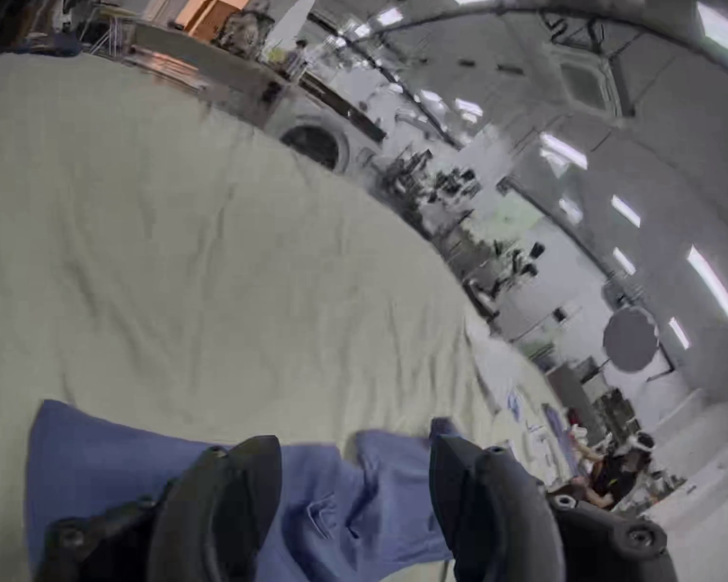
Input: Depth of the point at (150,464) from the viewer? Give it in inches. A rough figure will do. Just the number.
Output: 4
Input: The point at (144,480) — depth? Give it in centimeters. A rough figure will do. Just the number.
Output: 10
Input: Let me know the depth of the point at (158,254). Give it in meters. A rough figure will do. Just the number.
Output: 0.21
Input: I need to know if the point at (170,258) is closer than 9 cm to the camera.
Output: no
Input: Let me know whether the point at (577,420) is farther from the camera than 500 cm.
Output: no
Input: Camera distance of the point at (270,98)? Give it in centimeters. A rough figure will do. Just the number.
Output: 109
